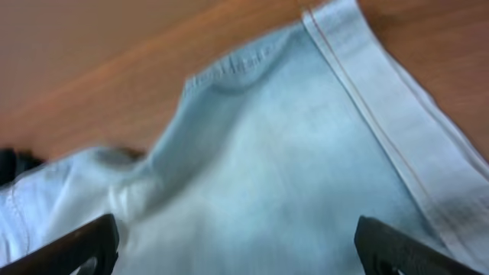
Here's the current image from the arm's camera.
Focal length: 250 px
the black garment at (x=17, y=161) left-right relation to gripper ... left
forward gap from fingertips along the tool axis to the black garment (inches) ... 10
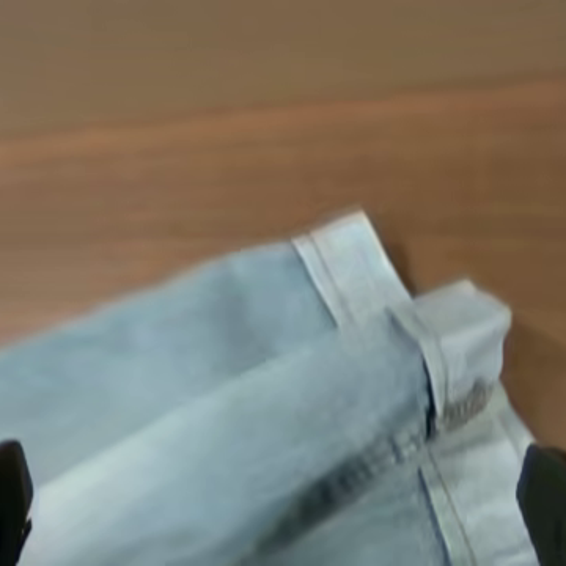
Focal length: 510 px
forward gap from fingertips along the tool axis to the denim shorts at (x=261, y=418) (inches) ... 3
